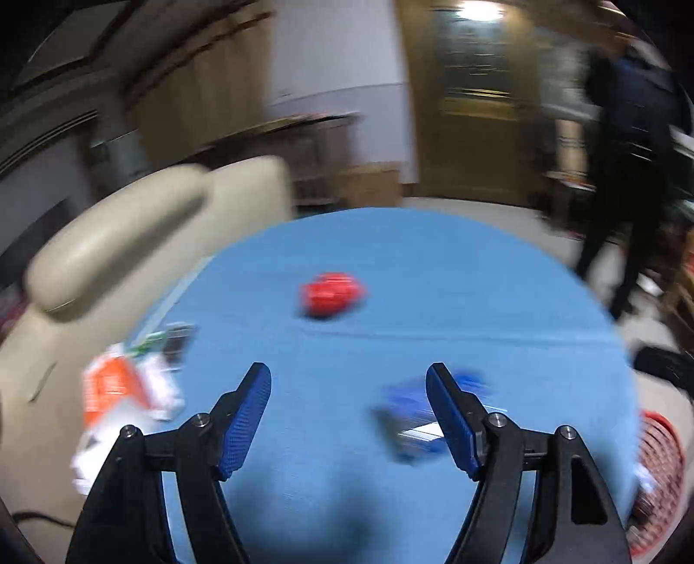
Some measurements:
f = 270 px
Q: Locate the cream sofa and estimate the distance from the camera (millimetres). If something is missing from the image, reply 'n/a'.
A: [129, 234], 377 millimeters
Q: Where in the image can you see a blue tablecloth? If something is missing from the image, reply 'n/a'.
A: [434, 268]
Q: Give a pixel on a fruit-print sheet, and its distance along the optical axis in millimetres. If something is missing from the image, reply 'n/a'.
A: n/a
